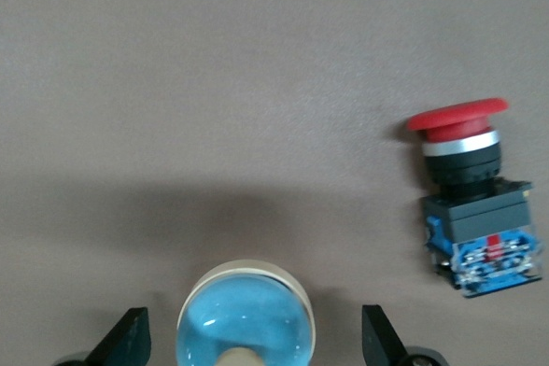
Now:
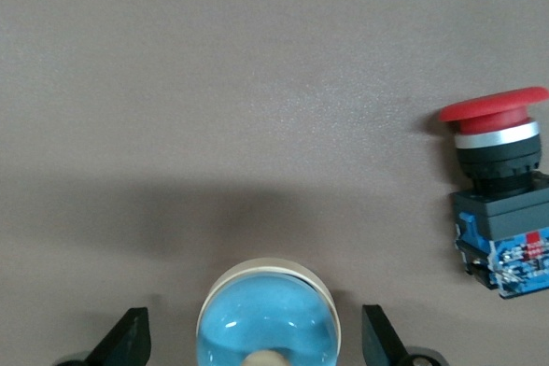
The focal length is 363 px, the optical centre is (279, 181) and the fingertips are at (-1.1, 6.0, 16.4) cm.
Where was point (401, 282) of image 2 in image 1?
[375, 282]
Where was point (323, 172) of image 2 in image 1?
[299, 177]
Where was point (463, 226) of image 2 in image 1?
[432, 229]
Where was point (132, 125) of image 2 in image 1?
[115, 133]
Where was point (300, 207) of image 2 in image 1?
[277, 211]
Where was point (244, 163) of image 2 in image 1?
[222, 170]
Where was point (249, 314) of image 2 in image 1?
[226, 313]
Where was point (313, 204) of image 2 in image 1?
[289, 208]
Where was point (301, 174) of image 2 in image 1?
[277, 179]
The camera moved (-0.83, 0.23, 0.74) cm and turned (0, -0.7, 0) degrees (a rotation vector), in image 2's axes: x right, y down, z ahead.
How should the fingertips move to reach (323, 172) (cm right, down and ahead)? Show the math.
In image 1: (299, 177)
Lens distortion: small
Corrected for the turn = (299, 177) rotated by (0, 0.7, 0) degrees = (303, 177)
Shift in x = 303 - 323 = -20 px
Pixels from centre = 303 - 279 = 24 px
Depth = (focal length · move right - pixels from centre · move ahead) / shift = (363 · (-0.83) - 24 · 0.74) / (-20) = (-301.29 - 17.76) / (-20) = -319.05 / (-20) = 16.0 cm
Right of the camera = (x - centre x) · depth / focal length = (323 - 279) · 16.0 / 363 = 1.9 cm
Down from the camera = (y - centre y) · depth / focal length = (172 - 181) · 16.0 / 363 = -0.4 cm
From the fingertips = (right, down, depth) - fingertips = (1.9, -0.4, 16.0) - (-1.1, 6.0, 16.4) = (3.0, -6.4, -0.4) cm
Would the fingertips close on that exact spot? no
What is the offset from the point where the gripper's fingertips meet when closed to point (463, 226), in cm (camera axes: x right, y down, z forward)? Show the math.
In image 1: (432, 229)
Lens distortion: small
Corrected for the turn = (432, 229) rotated by (0, 0.7, 0) degrees = (437, 229)
Shift in x = 437 - 463 = -26 px
Pixels from centre = 437 - 279 = 158 px
Depth = (focal length · move right - pixels from centre · move ahead) / shift = (363 · (-0.83) - 158 · 0.74) / (-26) = (-301.29 - 116.92) / (-26) = -418.21 / (-26) = 16.1 cm
Right of the camera = (x - centre x) · depth / focal length = (463 - 279) · 16.1 / 363 = 8.2 cm
Down from the camera = (y - centre y) · depth / focal length = (226 - 181) · 16.1 / 363 = 2.0 cm
From the fingertips = (right, down, depth) - fingertips = (8.2, 2.0, 16.1) - (-1.1, 6.0, 16.4) = (9.3, -4.0, -0.3) cm
Would the fingertips close on that exact spot? no
